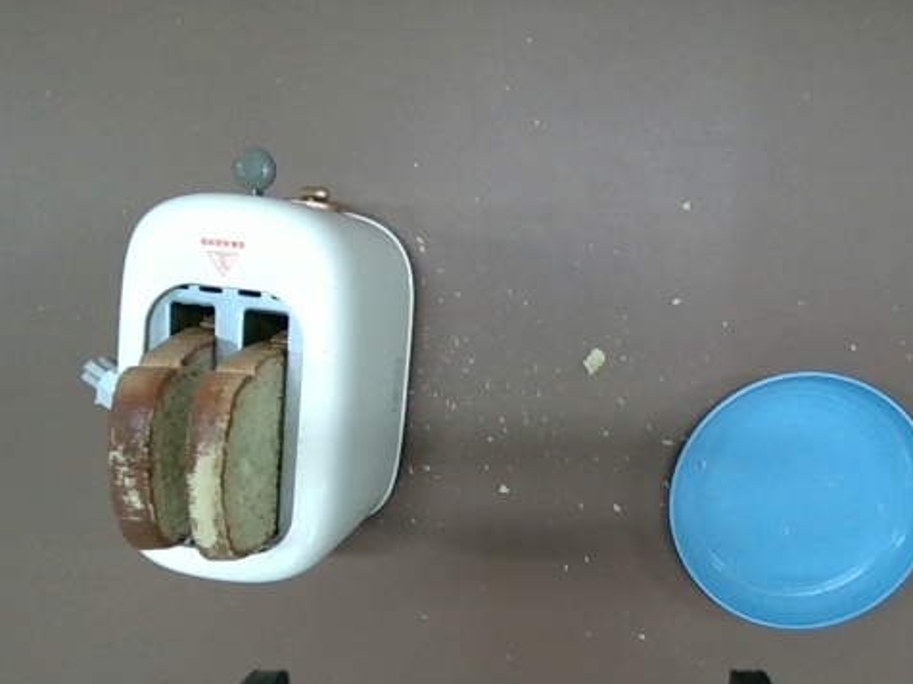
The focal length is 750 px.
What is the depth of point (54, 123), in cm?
54.7
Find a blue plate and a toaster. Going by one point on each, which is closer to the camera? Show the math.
Blue plate: at (804, 499), depth ≈ 56.9 cm
Toaster: at (351, 397), depth ≈ 43.0 cm
Depths: 43.0 < 56.9
Answer: toaster
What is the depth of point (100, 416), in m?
0.581
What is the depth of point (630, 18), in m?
0.523
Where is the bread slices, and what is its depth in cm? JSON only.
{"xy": [208, 447], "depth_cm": 34.5}
